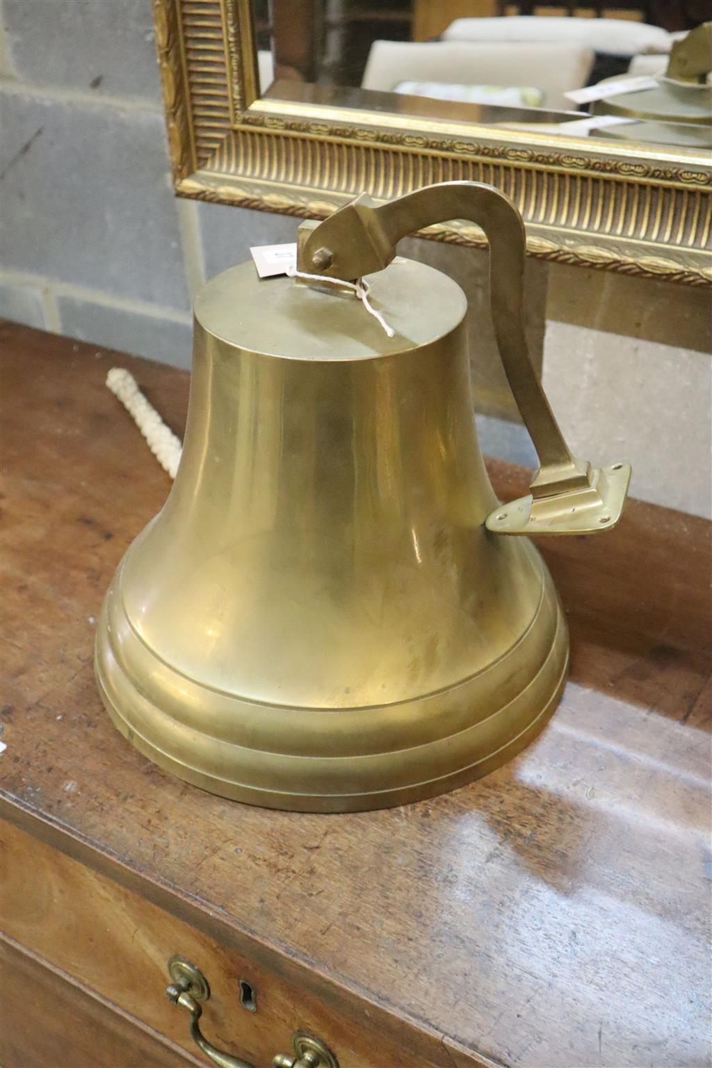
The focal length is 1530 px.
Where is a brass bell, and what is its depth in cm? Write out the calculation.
Position in the image: (348, 532)
Edges: (288, 805), (425, 190)
Size in pixels = √((425 − 288)² + (805 − 190)²) = 630 px
Real size ≈ 37.0 cm
Distance = focal length × real size ÷ size in pixels = 1530 × 37.0 ÷ 630 = 89.9 cm
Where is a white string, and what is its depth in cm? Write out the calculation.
Position in the image: (354, 288)
Edges: (287, 267), (395, 332)
Size in pixels = √((395 − 287)² + (332 − 267)²) = 126 px
Real size ≈ 7.3 cm
Distance = focal length × real size ÷ size in pixels = 1530 × 7.3 ÷ 126 = 88.6 cm
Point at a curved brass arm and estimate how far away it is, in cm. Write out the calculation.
Position in the image: (506, 239)
Edges: (365, 195), (605, 528)
Size in pixels = √((605 − 365)² + (528 − 195)²) = 410 px
Real size ≈ 23.5 cm
Distance = focal length × real size ÷ size in pixels = 1530 × 23.5 ÷ 410 = 87.7 cm
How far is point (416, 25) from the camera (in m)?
1.092
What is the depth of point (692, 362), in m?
1.141
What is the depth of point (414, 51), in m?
1.101
